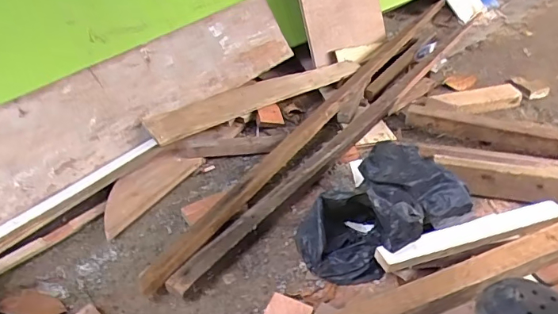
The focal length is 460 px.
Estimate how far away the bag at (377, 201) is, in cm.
72.1
